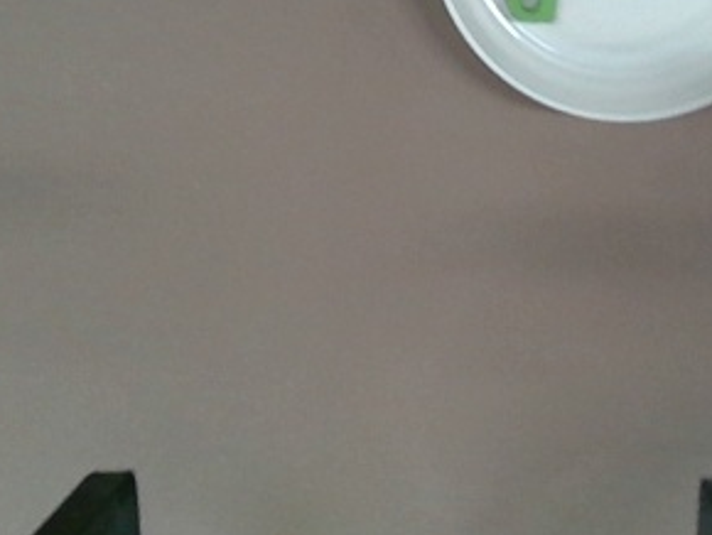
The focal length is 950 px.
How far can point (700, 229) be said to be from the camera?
510 mm

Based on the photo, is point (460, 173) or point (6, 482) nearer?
point (460, 173)

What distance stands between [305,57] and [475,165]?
10.5 centimetres

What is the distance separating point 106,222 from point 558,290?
25.0 centimetres

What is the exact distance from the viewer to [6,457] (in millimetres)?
611

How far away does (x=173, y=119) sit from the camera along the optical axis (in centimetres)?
50.3

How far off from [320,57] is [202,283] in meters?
0.147

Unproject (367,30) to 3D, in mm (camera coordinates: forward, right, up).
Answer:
(474, 6, 120)

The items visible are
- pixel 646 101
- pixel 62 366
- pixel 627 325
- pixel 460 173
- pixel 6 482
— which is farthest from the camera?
pixel 6 482

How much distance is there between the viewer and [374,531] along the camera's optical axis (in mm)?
621

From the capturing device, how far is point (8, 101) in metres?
0.506

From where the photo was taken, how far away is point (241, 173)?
51.5 centimetres

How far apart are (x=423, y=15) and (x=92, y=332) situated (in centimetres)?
26.1

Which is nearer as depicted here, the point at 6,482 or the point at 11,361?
the point at 11,361

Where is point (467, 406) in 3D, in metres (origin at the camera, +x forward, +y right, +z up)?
(0.573, 0.067, -0.081)

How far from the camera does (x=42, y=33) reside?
488 millimetres

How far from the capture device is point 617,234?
0.515 metres

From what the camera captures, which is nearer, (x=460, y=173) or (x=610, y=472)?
(x=460, y=173)

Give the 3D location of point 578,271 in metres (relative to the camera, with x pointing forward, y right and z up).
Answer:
(0.527, 0.125, -0.002)

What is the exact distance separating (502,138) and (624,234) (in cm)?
9.0

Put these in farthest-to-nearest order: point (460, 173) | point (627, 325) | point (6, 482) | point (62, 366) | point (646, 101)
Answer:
1. point (6, 482)
2. point (62, 366)
3. point (627, 325)
4. point (460, 173)
5. point (646, 101)

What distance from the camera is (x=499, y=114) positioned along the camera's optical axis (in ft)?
1.604

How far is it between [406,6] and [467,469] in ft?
0.944
